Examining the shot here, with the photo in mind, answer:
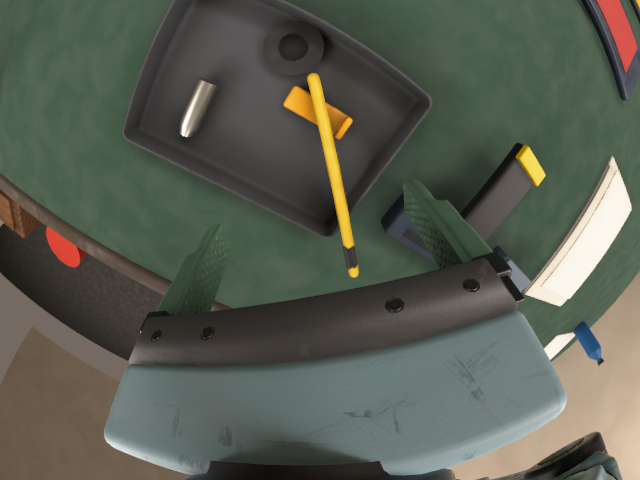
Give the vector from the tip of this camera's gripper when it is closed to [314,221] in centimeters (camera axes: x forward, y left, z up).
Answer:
(11.8, 0.1, 0.5)

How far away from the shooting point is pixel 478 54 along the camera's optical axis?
0.178 meters

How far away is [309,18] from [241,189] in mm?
166

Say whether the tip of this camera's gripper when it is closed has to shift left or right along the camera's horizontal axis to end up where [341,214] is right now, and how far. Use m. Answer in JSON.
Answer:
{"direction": "right", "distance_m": 0.024}

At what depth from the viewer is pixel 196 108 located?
7.39 inches

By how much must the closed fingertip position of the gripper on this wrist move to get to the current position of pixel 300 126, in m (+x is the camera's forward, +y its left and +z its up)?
(0.071, 0.013, 0.091)

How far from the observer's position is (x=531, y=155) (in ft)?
0.602

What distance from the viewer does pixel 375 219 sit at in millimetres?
287

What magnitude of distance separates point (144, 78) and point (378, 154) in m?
0.237

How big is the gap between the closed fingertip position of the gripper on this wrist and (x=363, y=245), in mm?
166

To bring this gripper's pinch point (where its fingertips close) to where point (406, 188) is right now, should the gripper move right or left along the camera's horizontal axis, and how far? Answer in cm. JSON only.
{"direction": "right", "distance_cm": 5.3}

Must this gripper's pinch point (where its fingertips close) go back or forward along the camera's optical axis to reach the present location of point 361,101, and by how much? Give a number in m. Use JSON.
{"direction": "forward", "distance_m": 0.059}

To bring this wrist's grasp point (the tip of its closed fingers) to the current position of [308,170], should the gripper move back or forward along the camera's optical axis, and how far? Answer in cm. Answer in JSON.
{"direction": "forward", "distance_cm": 9.7}

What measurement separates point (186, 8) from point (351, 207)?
0.253 m

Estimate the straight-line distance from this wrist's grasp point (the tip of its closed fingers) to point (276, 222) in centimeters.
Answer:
14.0

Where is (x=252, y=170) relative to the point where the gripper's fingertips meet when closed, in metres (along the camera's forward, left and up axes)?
(0.094, 0.063, 0.055)

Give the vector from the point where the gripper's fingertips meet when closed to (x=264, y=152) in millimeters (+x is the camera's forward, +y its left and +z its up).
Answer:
(84, 49, 70)

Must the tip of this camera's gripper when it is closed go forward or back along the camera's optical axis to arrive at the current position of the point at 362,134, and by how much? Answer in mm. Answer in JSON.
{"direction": "forward", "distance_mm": 77}

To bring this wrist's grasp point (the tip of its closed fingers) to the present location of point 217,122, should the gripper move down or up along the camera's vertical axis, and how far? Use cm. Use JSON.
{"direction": "up", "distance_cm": 9.8}

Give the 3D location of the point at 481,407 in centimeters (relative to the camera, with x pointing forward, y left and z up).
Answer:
(3.3, -2.9, -3.0)
